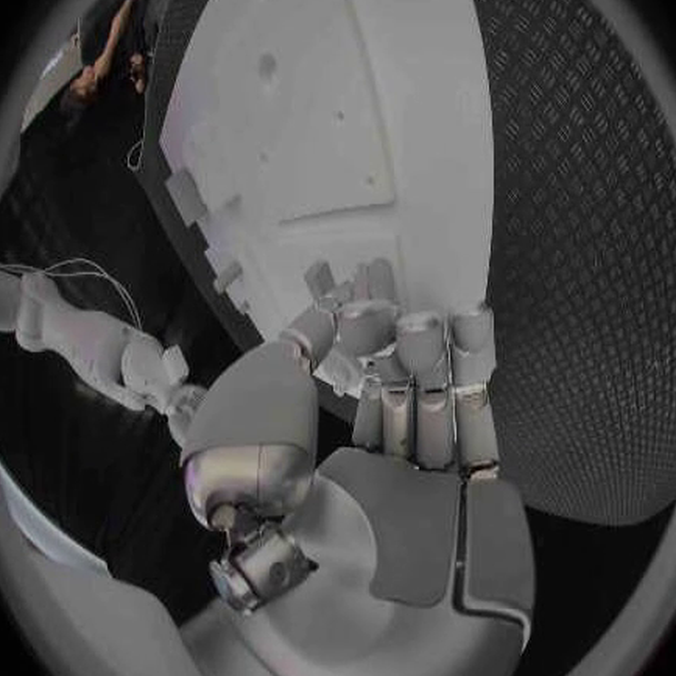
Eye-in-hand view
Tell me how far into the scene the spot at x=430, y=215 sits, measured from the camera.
About 0.096 m.
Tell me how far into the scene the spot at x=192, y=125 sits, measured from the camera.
About 0.137 m.
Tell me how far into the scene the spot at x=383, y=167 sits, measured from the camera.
About 0.087 m.
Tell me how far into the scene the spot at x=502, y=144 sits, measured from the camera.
About 0.059 m.
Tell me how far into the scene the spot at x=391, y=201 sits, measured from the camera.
About 0.103 m.
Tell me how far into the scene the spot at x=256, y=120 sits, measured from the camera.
About 0.105 m.
